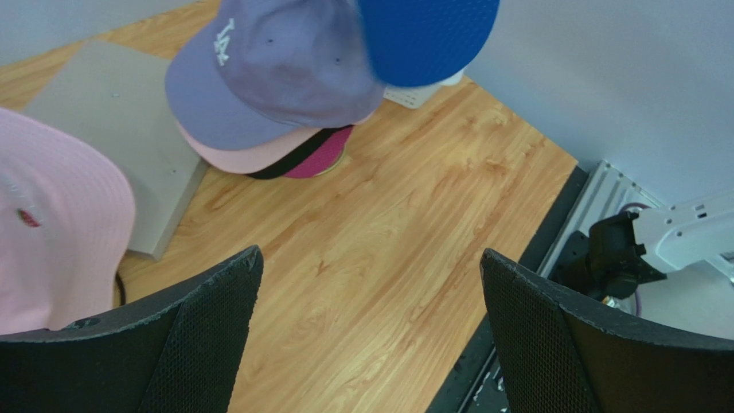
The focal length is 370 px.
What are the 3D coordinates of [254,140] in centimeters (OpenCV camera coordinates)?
(-13.2, -7.9, 41.9)

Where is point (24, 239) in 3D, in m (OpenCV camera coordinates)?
(-0.220, 0.019, 0.233)

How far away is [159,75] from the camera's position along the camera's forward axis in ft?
1.80

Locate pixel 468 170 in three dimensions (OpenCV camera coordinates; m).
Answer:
(0.161, -0.067, 0.626)

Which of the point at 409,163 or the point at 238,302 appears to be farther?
the point at 409,163

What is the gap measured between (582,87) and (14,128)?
0.78 metres

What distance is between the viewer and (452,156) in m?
0.63

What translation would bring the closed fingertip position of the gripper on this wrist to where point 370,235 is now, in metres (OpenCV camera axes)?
(-0.001, 0.016, 0.368)

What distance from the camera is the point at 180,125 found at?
421mm

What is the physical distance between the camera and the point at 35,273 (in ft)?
0.78

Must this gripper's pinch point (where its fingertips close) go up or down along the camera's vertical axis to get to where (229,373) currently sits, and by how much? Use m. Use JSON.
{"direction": "down", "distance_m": 0.032}

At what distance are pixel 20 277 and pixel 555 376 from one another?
294 millimetres

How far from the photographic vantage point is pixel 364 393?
417 mm

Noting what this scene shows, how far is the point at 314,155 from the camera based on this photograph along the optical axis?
0.51 m

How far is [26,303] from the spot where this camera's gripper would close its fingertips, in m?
0.24

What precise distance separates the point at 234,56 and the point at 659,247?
488 millimetres

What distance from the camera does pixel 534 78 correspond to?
0.71m

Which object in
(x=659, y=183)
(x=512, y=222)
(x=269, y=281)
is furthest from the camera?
(x=659, y=183)

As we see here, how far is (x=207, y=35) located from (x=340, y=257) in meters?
0.30

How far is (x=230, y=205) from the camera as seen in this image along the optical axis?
0.48 meters

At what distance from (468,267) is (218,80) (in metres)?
0.40

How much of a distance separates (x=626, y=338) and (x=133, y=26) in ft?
2.45

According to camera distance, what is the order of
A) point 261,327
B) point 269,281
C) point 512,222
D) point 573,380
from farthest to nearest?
1. point 512,222
2. point 269,281
3. point 261,327
4. point 573,380

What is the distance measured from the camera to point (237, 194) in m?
0.49

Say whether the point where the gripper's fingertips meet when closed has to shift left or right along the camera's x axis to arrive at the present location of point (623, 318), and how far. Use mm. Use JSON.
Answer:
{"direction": "right", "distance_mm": 57}

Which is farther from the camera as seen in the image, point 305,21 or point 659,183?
point 659,183
